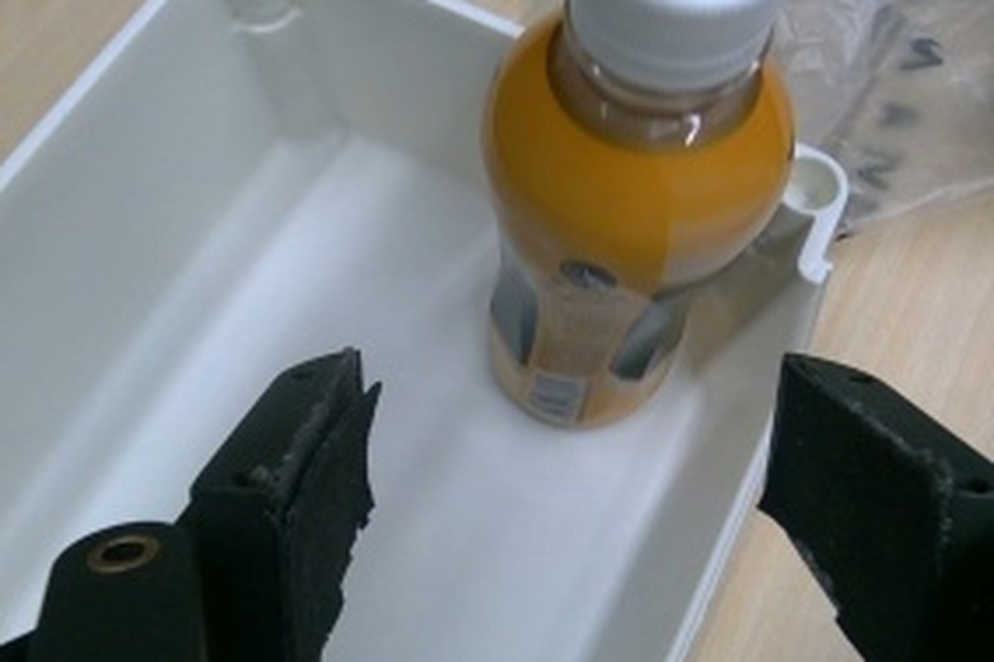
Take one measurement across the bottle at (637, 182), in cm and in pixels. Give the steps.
Real span ≈ 5.2 cm
Endpoints: (490, 180), (781, 185)
Apparent span = √((781 - 490)² + (185 - 180)²) = 291 px
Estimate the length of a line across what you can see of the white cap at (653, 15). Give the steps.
Real span ≈ 2.8 cm
Endpoints: (572, 15), (775, 15)
Apparent span = 775 - 572 = 203 px
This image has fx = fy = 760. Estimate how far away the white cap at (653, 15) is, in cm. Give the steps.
Distance = focal length × real span / apparent span = 760 × 2.8 / 203 = 10.5 cm
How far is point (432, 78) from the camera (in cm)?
23.4
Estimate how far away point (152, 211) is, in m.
0.24
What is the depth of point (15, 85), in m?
0.30
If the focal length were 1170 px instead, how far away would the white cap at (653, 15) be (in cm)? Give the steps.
Distance = focal length × real span / apparent span = 1170 × 2.8 / 203 = 16.1 cm
